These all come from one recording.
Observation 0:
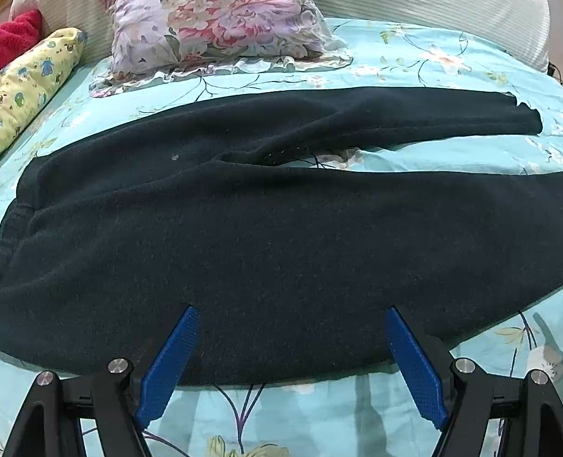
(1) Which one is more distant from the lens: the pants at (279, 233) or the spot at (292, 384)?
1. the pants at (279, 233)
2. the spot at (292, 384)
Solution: 1
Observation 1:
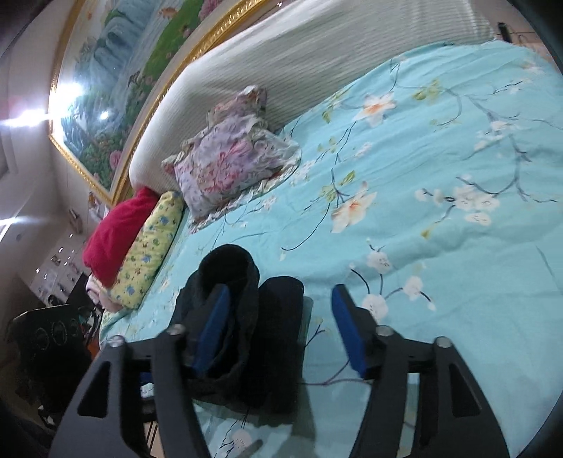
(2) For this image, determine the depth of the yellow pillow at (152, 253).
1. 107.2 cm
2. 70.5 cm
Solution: 2
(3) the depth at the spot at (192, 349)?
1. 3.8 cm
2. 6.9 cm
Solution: 2
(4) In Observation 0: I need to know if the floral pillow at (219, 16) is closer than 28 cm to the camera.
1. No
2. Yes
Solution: 1
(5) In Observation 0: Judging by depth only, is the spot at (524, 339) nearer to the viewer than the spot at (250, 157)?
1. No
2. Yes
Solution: 2
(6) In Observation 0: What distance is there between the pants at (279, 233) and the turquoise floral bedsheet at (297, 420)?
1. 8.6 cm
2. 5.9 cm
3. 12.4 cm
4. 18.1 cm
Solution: 3
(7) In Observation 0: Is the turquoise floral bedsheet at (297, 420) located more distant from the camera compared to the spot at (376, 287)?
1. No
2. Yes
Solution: 1
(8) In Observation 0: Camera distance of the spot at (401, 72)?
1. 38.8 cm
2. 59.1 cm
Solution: 1
